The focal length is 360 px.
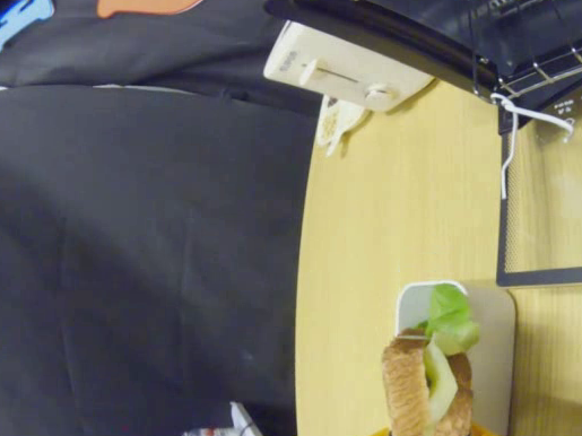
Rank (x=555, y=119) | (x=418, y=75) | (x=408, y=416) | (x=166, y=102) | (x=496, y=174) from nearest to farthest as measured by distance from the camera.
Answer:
(x=408, y=416) → (x=555, y=119) → (x=496, y=174) → (x=418, y=75) → (x=166, y=102)

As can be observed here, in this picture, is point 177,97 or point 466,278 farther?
point 177,97

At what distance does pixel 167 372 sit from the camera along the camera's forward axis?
0.810m

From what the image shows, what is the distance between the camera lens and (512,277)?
0.564 ft

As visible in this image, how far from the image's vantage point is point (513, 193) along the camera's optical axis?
0.191 m

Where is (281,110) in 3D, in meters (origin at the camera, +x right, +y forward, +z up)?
(-0.038, 0.785, 0.274)

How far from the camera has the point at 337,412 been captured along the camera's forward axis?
352mm

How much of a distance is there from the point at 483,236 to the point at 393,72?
0.192 meters

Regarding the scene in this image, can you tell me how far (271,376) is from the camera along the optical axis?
853mm

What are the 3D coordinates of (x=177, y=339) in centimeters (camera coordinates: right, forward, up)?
(-29.7, 81.4, -30.7)

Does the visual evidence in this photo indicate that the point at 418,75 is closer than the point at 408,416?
No

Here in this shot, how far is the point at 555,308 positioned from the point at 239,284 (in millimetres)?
746

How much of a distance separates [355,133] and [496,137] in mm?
255

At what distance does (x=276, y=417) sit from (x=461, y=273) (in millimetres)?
862

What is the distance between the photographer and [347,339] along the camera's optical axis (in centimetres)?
36.4

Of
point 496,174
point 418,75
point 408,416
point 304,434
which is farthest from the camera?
point 304,434

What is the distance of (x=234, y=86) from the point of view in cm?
73.3

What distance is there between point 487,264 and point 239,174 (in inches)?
26.90

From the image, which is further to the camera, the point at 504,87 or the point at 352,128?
the point at 352,128

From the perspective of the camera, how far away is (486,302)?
0.160 metres

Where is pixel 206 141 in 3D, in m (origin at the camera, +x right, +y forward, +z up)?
(-0.206, 0.804, 0.201)

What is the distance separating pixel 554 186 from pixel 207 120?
2.491ft

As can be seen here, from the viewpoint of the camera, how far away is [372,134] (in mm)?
405
